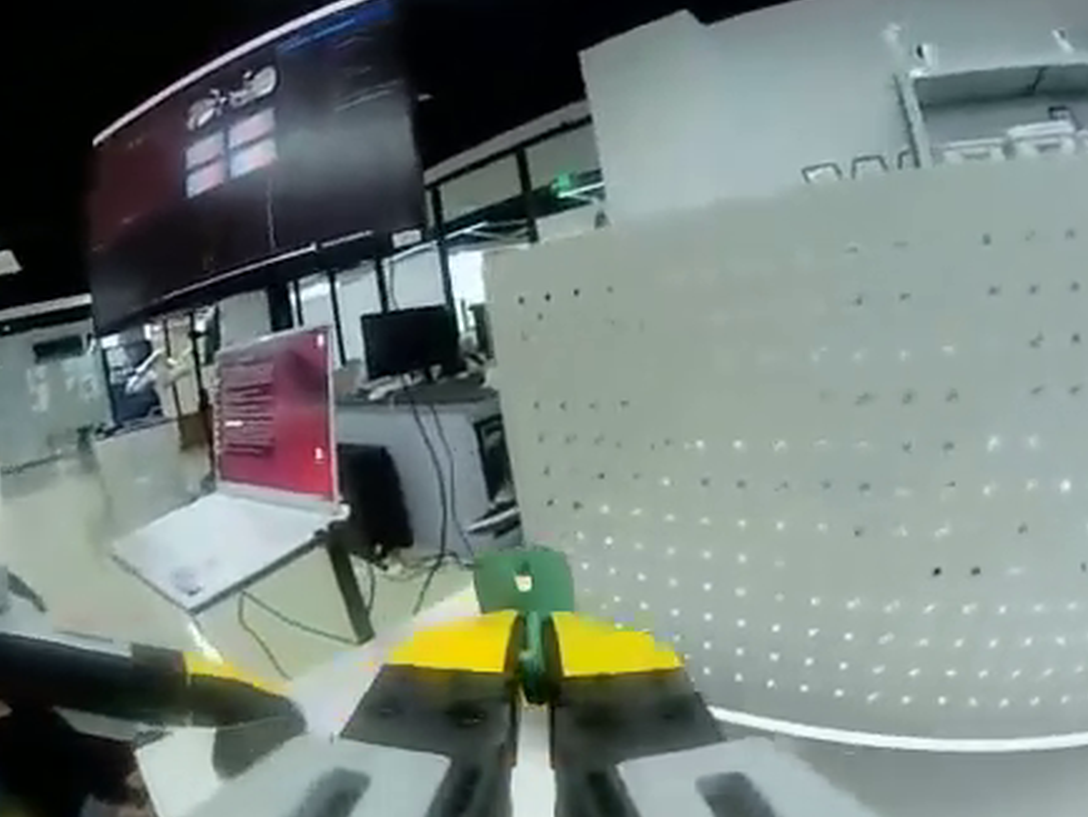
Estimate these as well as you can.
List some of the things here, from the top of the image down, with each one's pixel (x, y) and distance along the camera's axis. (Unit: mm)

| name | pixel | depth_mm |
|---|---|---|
| black computer monitor | [407, 342] | 2940 |
| laptop | [274, 494] | 689 |

